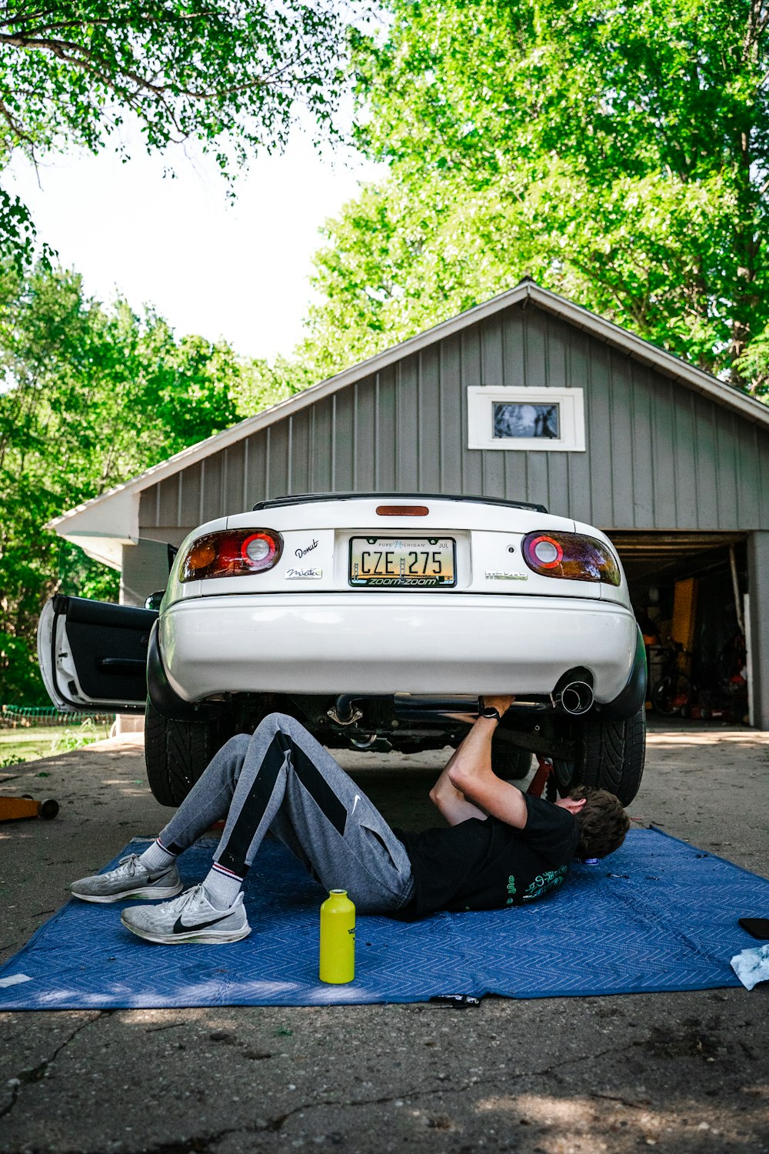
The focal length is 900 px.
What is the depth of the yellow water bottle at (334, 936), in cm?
252.3
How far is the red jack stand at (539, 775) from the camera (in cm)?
473.8
